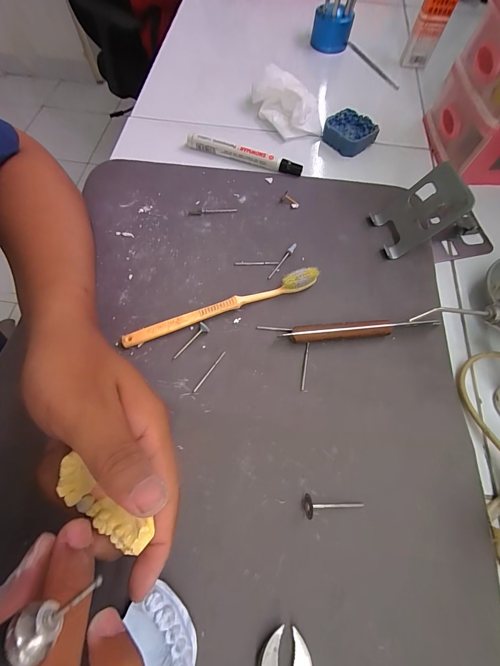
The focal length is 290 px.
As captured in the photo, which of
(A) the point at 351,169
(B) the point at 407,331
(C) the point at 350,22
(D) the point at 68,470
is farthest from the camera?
(C) the point at 350,22

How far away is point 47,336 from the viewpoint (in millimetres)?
152

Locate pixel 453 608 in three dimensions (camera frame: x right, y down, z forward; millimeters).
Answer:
(134, 182, 189)

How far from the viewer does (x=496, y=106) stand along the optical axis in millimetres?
284

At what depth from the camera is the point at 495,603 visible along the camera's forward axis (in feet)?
0.61

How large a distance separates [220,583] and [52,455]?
14.0cm

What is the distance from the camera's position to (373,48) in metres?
0.59

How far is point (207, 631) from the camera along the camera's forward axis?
18.2 cm

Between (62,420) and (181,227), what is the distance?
0.23 meters

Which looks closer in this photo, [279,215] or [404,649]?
[404,649]

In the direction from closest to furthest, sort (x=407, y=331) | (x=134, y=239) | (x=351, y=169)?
(x=407, y=331)
(x=134, y=239)
(x=351, y=169)

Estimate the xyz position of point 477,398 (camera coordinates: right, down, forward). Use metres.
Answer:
(0.197, 0.057, 0.248)

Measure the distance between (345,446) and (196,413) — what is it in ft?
0.39

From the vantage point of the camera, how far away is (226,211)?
31.5 centimetres

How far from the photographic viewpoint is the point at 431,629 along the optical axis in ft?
0.61

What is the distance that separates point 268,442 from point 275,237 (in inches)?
8.00

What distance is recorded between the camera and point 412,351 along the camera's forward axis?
26.0cm

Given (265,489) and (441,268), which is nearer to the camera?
(265,489)

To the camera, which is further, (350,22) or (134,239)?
(350,22)

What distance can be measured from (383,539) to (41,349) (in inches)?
9.86

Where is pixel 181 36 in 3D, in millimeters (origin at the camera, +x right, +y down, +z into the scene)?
(-129, -558, 539)

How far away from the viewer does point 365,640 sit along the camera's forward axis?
0.18m

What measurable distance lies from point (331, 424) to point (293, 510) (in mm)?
69
